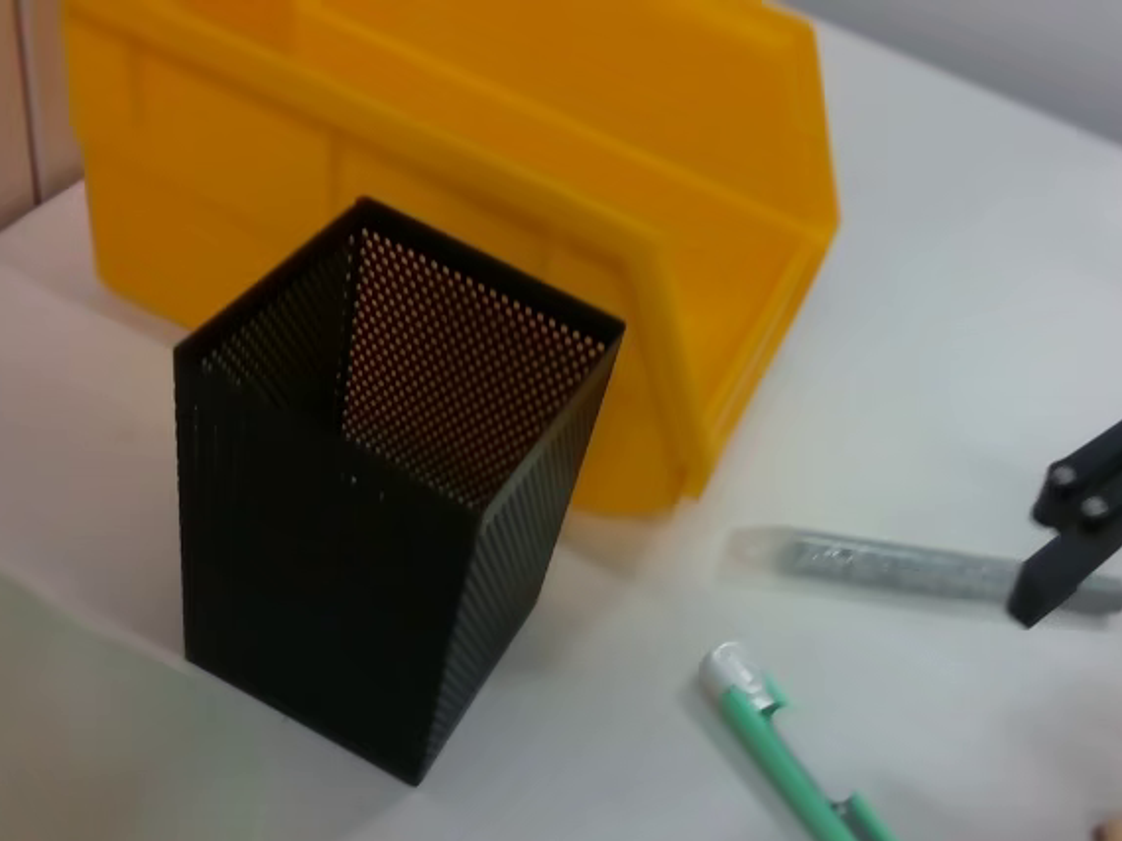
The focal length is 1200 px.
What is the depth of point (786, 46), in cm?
37.5
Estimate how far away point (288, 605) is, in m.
0.276
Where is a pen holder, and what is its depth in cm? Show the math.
Pixel: (386, 412)
Edges: (247, 692), (469, 248)
Apparent span = √((469 - 247)² + (692 - 248)²) = 496 px
Physical span ≈ 12.7 cm
Distance = focal length × physical span / apparent span = 1200 × 12.7 / 496 = 30.7 cm
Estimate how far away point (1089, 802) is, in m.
0.348
